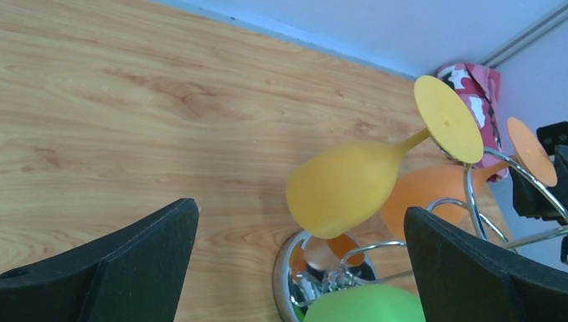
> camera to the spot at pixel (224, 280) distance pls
36.5 cm
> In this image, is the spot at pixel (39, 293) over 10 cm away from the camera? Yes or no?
no
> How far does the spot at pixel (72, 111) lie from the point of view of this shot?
36.2 cm
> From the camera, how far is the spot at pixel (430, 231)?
11.7 cm
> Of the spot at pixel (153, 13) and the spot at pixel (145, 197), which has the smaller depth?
the spot at pixel (145, 197)
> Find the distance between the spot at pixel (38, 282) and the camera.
6.7 cm
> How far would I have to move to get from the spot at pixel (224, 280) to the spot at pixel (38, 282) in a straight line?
31.5 cm
